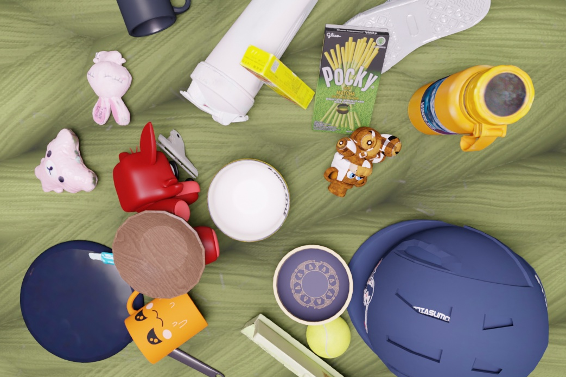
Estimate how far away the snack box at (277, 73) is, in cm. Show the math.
Edges: (245, 50), (311, 101)
Physical span ≈ 11.1 cm
Span in the image = sqrt((311 - 245)^2 + (101 - 50)^2) = 83 px
Focal length ≈ 500 px
Depth = focal length * physical span / span in the image = 500 * 11.1 / 83 = 66.9 cm
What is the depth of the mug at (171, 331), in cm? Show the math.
Edges: (130, 337), (189, 295)
Physical span ≈ 10.7 cm
Span in the image = sqrt((189 - 130)^2 + (337 - 295)^2) = 72 px
Depth = focal length * physical span / span in the image = 500 * 10.7 / 72 = 74.3 cm
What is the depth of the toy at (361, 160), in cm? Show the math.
Edges: (330, 192), (392, 135)
Physical span ≈ 11.9 cm
Span in the image = sqrt((392 - 330)^2 + (192 - 135)^2) = 84 px
Depth = focal length * physical span / span in the image = 500 * 11.9 / 84 = 70.8 cm
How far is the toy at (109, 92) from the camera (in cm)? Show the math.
Edges: (103, 50), (103, 124)
Physical span ≈ 10.9 cm
Span in the image = 124 - 50 = 74 px
Depth = focal length * physical span / span in the image = 500 * 10.9 / 74 = 73.6 cm
